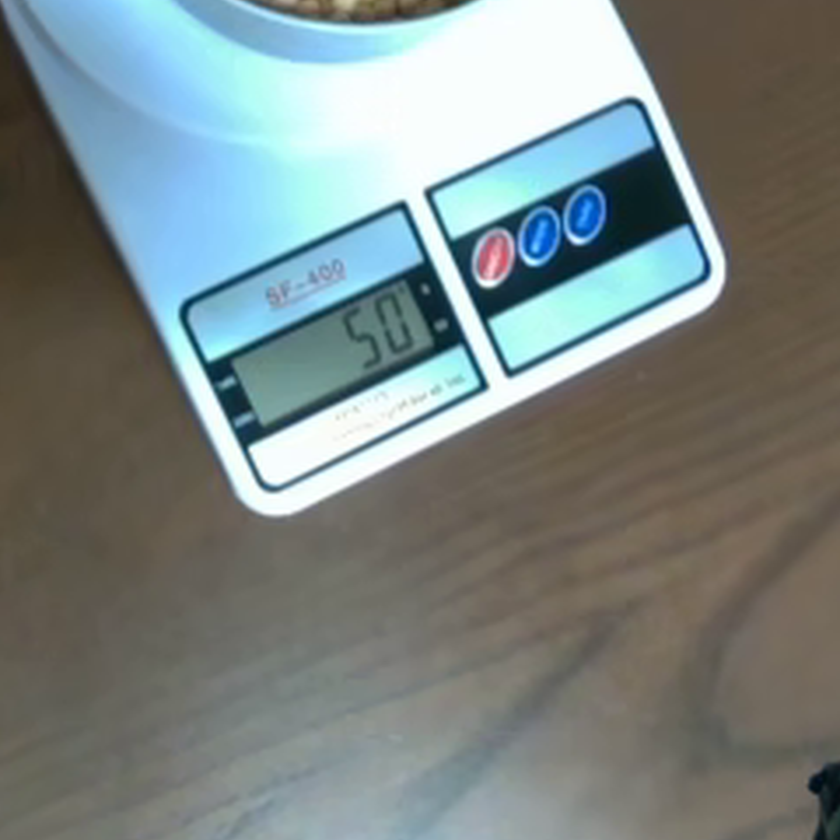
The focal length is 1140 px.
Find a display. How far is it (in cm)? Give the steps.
Position in the image: (365, 337)
Edges: (245, 393), (420, 313)
Size in pixels = sqrt((420 - 245)**2 + (393 - 313)**2) = 192 px
Actual size ~ 5.2 cm
Depth = focal length * actual size / size in pixels = 1140 * 5.2 / 192 = 30.9 cm
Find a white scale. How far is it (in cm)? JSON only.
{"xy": [411, 222], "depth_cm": 30.3}
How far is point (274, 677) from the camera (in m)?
0.312
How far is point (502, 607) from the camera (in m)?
0.321
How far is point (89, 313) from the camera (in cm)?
31.4
